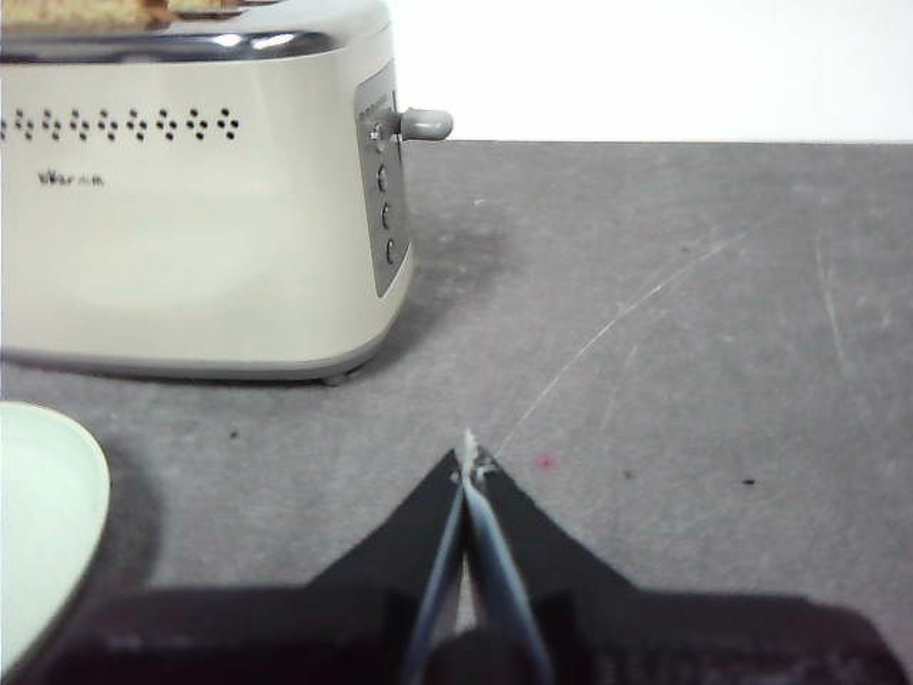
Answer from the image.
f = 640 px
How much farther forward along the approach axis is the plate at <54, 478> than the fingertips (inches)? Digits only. 5
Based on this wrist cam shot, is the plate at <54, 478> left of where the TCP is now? Yes
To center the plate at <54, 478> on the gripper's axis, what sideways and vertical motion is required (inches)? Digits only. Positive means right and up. [-7, -3]
